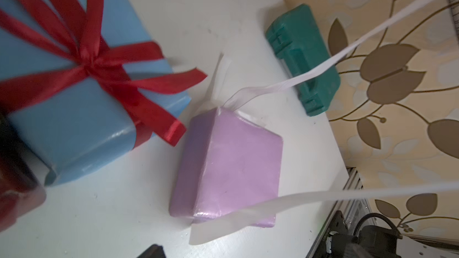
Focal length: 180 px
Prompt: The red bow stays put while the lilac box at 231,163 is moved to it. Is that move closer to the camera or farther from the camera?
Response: closer

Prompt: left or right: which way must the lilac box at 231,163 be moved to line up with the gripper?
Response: right

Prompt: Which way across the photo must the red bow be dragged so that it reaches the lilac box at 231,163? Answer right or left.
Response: right

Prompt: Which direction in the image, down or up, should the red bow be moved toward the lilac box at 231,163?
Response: down

